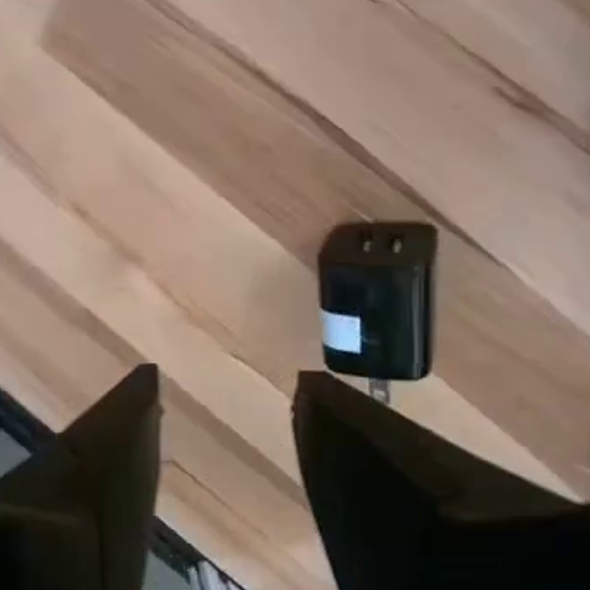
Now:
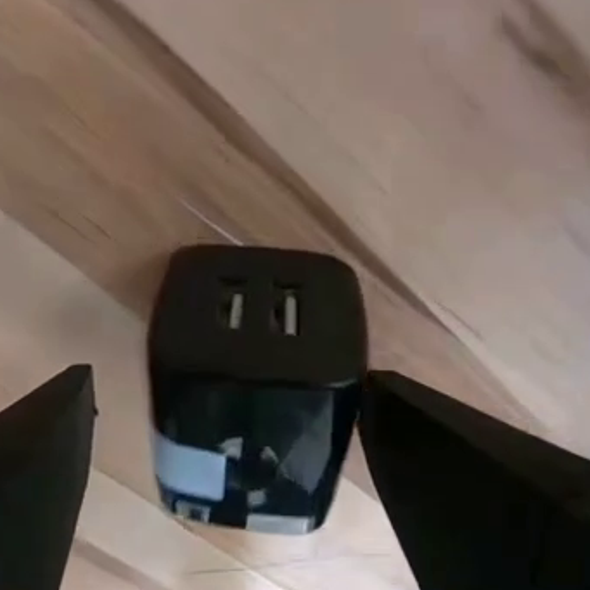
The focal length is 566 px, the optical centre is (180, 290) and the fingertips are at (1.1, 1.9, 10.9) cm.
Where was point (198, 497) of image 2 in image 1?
[345, 351]
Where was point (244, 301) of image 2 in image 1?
[371, 244]
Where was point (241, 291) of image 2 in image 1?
[370, 240]
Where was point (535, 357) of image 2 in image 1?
[572, 285]
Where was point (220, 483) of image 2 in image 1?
[358, 339]
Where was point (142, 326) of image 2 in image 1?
[313, 277]
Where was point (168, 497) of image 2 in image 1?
[328, 356]
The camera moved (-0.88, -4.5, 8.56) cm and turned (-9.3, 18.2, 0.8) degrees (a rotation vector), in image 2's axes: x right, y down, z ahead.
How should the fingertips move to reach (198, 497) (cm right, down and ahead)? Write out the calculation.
In image 1: (345, 351)
Lens distortion: small
With the camera's turn undone = (345, 351) rotated by (9.3, -18.2, -0.8) degrees = (160, 257)
Parallax in y = 257 − 497 = -240 px
Pixels from centre = 257 − 290 = -33 px
Depth = (focal length × move down − pixels from centre × move ahead) ÷ parallax = (566 × (-4.5) − (-33) × 8.56) ÷ (-240) = (-2547 − (-282.48)) ÷ (-240) = -2264.52 ÷ (-240) = 9.4 cm
Right of the camera = (x − centre x) × depth ÷ focal length = (198 − 180) × 9.4 ÷ 566 = 0.3 cm
Down from the camera = (y − centre y) × depth ÷ focal length = (497 − 290) × 9.4 ÷ 566 = 3.4 cm
Offset = (right, down, depth) − fingertips = (0.3, 3.4, 9.4) − (1.1, 1.9, 10.9) = (-0.8, 1.5, -1.5) cm
Would closing now pinch that exact spot? maybe
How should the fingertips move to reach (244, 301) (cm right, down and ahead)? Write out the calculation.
In image 1: (371, 244)
Lens distortion: small
With the camera's turn undone = (371, 244) rotated by (9.3, -18.2, -0.8) degrees = (185, 152)
Parallax in y = 152 − 301 = -149 px
Pixels from centre = 152 − 290 = -138 px
Depth = (focal length × move down − pixels from centre × move ahead) ÷ parallax = (566 × (-4.5) − (-138) × 8.56) ÷ (-149) = (-2547 − (-1181.28)) ÷ (-149) = -1365.72 ÷ (-149) = 9.2 cm
Right of the camera = (x − centre x) × depth ÷ focal length = (244 − 180) × 9.2 ÷ 566 = 1.0 cm
Down from the camera = (y − centre y) × depth ÷ focal length = (301 − 290) × 9.2 ÷ 566 = 0.2 cm
Offset = (right, down, depth) − fingertips = (1.0, 0.2, 9.2) − (1.1, 1.9, 10.9) = (-0.1, -1.7, -1.7) cm
Would closing now pinch that exact spot? no
